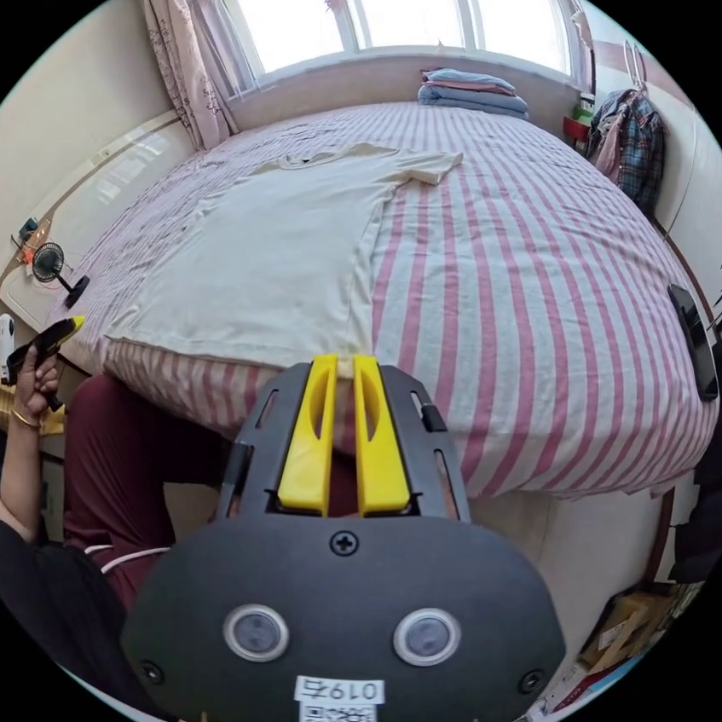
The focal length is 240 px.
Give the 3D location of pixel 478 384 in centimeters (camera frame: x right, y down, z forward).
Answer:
(12.2, 2.4, 23.0)

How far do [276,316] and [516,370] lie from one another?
295mm

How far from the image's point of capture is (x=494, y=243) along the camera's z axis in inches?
12.36

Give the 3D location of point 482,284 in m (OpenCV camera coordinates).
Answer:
(0.156, -0.097, 0.276)

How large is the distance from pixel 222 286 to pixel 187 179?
157.8cm

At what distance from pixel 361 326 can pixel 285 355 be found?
9.3 centimetres

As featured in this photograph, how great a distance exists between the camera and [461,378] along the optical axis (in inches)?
9.29

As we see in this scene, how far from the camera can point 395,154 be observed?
536 millimetres

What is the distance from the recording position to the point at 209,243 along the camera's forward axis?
463mm

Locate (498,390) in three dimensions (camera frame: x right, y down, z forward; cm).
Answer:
(14.1, 3.0, 22.3)

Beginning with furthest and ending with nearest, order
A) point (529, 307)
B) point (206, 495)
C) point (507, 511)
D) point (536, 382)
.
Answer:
point (206, 495)
point (507, 511)
point (529, 307)
point (536, 382)

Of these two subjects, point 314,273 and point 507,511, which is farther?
point 507,511

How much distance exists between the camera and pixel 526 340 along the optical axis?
9.14 inches

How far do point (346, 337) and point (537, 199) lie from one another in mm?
502

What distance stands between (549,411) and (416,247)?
0.937 feet

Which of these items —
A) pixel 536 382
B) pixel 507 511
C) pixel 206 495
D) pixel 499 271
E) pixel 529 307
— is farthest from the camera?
pixel 206 495

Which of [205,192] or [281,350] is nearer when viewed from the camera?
[281,350]

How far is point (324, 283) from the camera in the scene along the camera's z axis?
12.30 inches

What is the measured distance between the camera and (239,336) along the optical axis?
0.296 metres

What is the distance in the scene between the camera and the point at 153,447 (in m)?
0.425

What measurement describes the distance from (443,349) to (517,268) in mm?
180

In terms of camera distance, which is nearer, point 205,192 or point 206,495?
point 205,192

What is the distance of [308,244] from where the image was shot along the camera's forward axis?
372 mm
